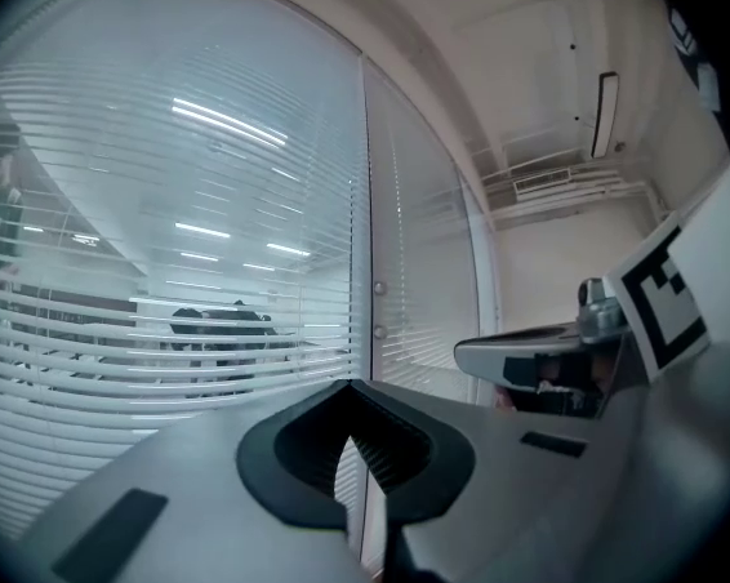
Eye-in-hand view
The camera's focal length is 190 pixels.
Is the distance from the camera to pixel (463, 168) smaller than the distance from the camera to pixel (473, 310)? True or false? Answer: False
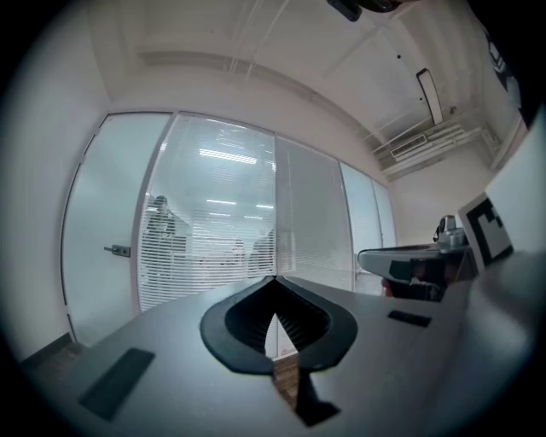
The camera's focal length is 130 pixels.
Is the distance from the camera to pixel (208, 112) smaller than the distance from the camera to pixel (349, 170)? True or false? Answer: True
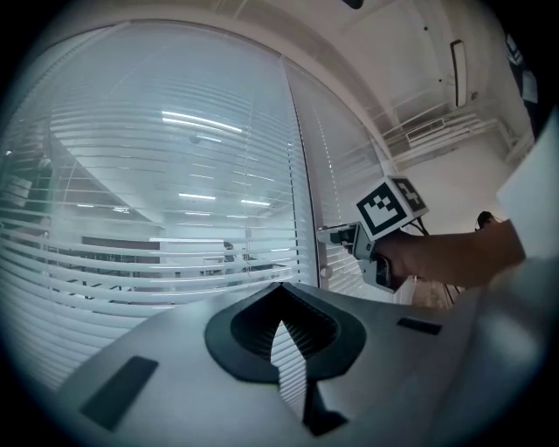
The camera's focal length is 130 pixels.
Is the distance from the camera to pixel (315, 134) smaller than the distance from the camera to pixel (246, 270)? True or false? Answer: False
